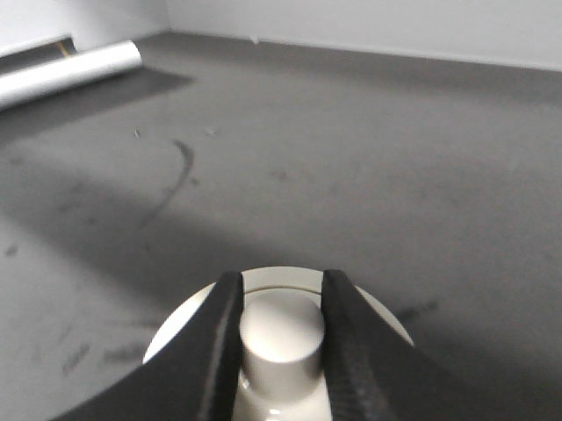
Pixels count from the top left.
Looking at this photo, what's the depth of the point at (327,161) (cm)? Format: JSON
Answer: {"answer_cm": 40.3}
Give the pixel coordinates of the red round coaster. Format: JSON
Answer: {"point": null}
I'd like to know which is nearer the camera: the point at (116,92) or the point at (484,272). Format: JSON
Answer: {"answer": "point at (484,272)"}
